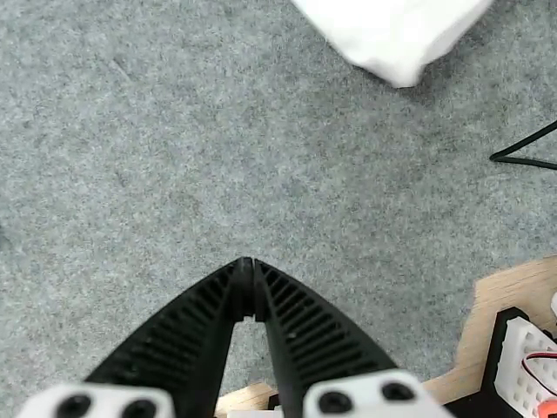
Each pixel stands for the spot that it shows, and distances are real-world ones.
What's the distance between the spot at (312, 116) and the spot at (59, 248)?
The direct distance between the spot at (312, 116) and the spot at (59, 248) works out to 19.8 centimetres.
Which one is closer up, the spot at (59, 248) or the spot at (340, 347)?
In the depth comparison of the spot at (59, 248) and the spot at (340, 347), the closer one is the spot at (340, 347).
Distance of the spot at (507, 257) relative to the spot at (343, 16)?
Measured in 3D, the distance from the spot at (343, 16) to the spot at (507, 257) is 19.3 centimetres.
